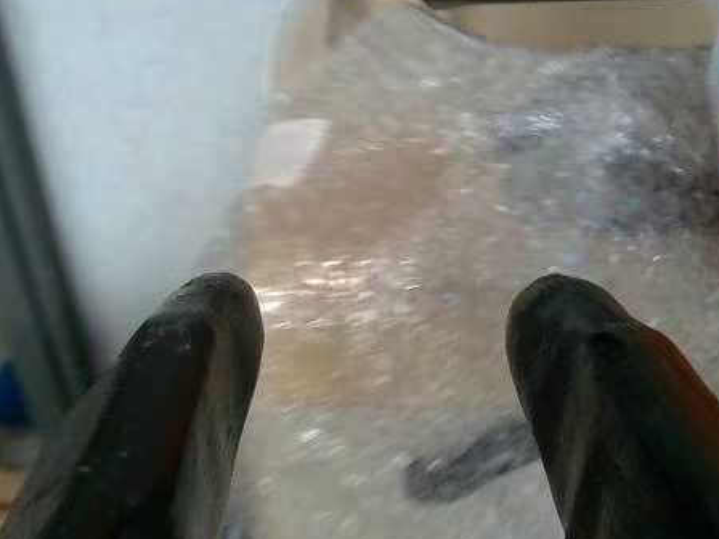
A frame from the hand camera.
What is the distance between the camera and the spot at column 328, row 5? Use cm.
Roughly 39.3 centimeters from the viewpoint.

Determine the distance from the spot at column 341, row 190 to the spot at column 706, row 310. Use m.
Best guess: 0.113 meters.

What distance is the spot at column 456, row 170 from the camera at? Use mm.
The spot at column 456, row 170 sits about 202 millimeters away.

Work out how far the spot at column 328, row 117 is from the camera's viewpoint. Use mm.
Its depth is about 226 millimeters.

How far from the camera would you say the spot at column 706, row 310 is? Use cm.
Around 18.4 centimeters.

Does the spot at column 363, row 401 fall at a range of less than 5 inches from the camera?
No

